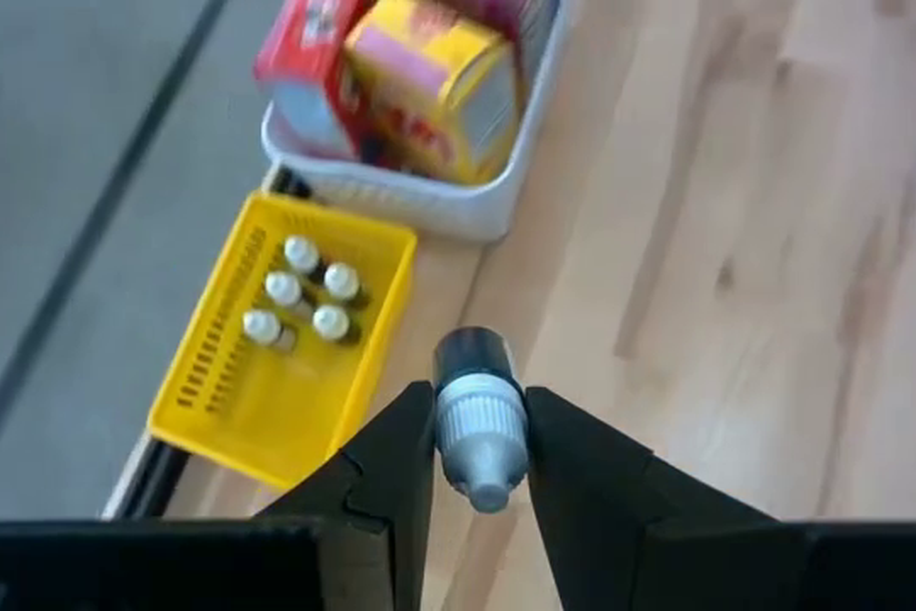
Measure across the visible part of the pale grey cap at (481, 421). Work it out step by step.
Real size ~ 2.4 cm
Opposite edges: (479, 373), (485, 511)
Apparent size = sqrt((485 - 479)**2 + (511 - 373)**2) = 138 px
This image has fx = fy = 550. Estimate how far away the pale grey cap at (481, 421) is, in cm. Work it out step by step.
Depth = focal length * real size / apparent size = 550 * 2.4 / 138 = 9.6 cm
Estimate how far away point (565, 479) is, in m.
0.080
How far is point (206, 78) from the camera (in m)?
1.597
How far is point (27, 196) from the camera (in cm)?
161.1
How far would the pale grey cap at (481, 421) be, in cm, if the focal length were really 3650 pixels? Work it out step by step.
Depth = focal length * real size / apparent size = 3650 * 2.4 / 138 = 63.5 cm
